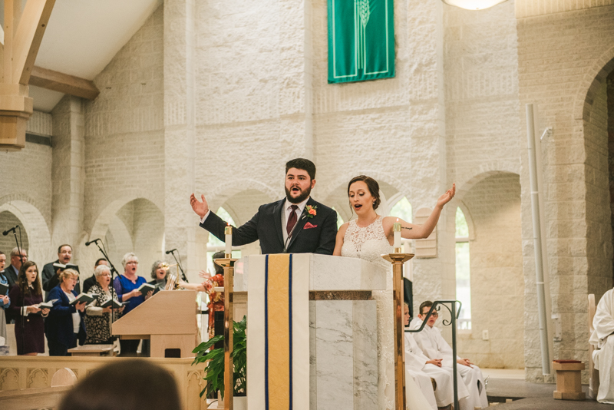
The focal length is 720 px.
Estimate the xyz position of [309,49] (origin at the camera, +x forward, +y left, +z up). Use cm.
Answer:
(1166, -4, 252)

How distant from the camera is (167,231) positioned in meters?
12.1

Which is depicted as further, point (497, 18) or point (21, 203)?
point (21, 203)

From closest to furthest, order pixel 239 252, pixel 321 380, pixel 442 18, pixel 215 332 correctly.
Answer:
pixel 321 380
pixel 215 332
pixel 442 18
pixel 239 252

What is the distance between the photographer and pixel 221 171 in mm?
12109

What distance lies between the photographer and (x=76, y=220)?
13031mm

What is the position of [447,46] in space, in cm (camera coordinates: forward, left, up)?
(1118, -218, 246)

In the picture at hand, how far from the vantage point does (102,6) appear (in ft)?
39.0

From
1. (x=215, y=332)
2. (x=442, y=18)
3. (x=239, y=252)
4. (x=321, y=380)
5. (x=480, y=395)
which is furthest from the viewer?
(x=239, y=252)

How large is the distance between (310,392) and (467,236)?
36.2 feet

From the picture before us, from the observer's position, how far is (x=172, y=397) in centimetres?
100

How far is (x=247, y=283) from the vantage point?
133 inches

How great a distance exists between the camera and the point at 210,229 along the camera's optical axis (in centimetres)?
385

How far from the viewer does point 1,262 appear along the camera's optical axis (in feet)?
23.1

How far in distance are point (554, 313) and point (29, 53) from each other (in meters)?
6.94

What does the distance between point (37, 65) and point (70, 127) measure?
1.40 m

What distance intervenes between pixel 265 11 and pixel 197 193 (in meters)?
3.28

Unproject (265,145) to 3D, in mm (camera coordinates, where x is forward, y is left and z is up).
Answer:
(11867, 677, 981)

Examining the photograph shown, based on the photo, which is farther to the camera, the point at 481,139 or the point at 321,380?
the point at 481,139

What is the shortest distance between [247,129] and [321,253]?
27.8ft

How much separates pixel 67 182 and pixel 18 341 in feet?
21.3

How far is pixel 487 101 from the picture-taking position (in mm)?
10812

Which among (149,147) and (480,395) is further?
(149,147)
